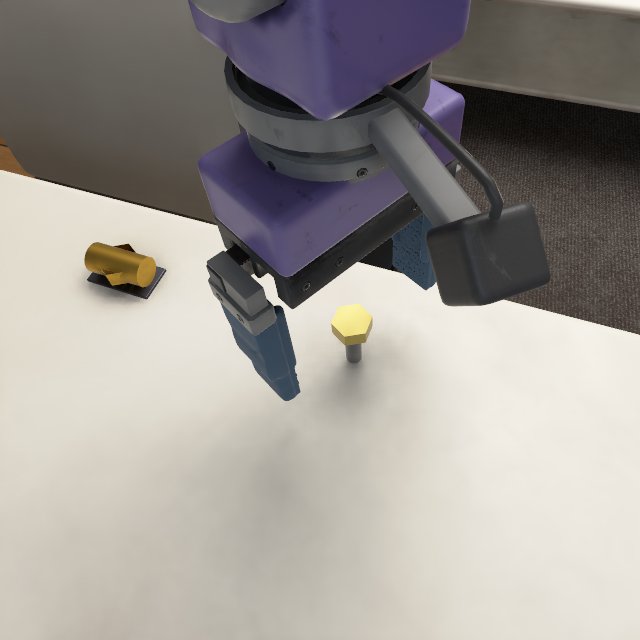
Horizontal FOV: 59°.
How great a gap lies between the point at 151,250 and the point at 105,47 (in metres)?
0.294

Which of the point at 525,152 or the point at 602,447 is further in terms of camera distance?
the point at 525,152

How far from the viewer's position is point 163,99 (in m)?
0.616

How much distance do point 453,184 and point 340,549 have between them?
211 mm

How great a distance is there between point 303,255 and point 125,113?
1.789 ft

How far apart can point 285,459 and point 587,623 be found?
17.1 centimetres

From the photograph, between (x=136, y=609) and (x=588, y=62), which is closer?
(x=136, y=609)

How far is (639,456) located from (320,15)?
0.956ft

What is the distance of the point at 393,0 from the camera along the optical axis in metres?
0.146

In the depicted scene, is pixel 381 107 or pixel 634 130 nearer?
pixel 381 107

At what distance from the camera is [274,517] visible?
31.2 centimetres

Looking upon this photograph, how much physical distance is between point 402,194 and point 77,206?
0.330 m

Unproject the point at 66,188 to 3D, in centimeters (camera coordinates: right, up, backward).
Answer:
(-21.2, 11.0, -47.6)

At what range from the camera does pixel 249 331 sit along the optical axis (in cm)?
23.7

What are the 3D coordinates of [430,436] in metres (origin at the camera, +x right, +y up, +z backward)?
(0.064, -0.068, -0.330)

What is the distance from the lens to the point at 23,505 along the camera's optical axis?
326 millimetres

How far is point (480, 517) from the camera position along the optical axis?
303mm

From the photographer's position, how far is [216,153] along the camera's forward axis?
8.26 inches

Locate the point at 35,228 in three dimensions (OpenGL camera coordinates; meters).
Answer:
(-0.225, 0.072, -0.451)

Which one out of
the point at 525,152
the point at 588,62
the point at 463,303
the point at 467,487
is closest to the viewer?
the point at 463,303

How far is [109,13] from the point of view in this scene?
54.9cm

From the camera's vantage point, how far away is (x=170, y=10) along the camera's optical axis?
52.0cm

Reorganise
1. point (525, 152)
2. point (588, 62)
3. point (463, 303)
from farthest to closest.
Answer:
point (525, 152), point (588, 62), point (463, 303)
